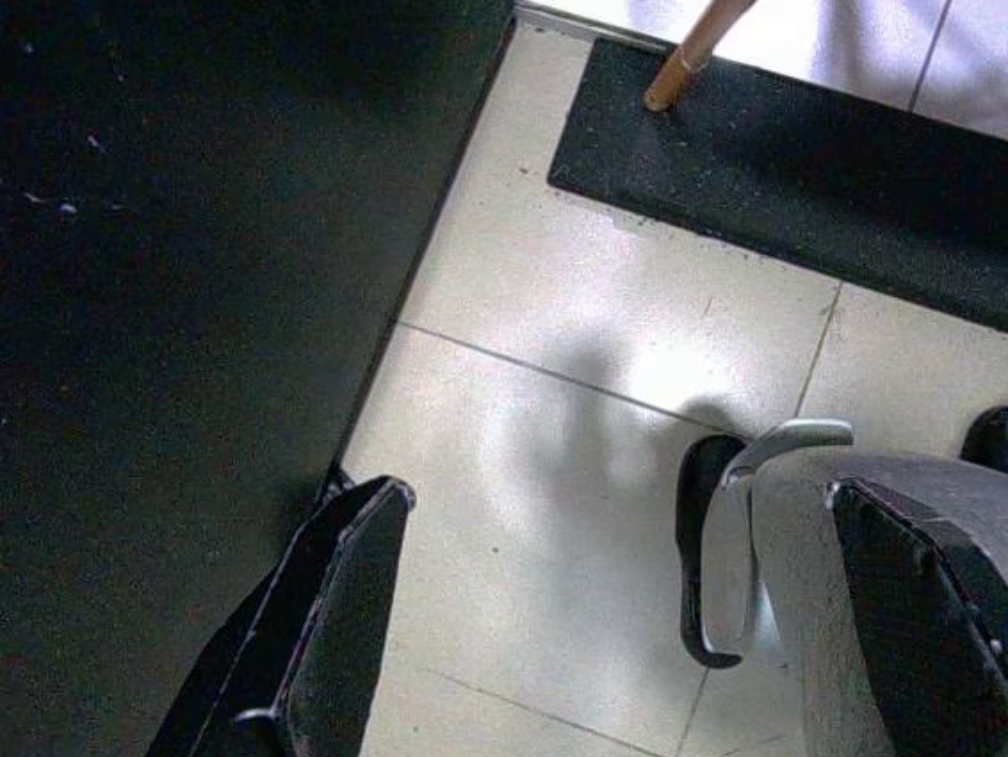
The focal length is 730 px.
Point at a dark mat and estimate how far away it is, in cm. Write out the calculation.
Position in the image: (853, 182)
Edge pixels: (825, 273), (879, 105)
Apparent size = sqrt((879 - 825)**2 + (273 - 105)**2) = 176 px
Actual size ~ 13.6 cm
Distance = focal length * actual size / apparent size = 730 * 13.6 / 176 = 56.4 cm
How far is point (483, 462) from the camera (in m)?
0.621
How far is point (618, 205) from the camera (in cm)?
60.4
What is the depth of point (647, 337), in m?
0.610
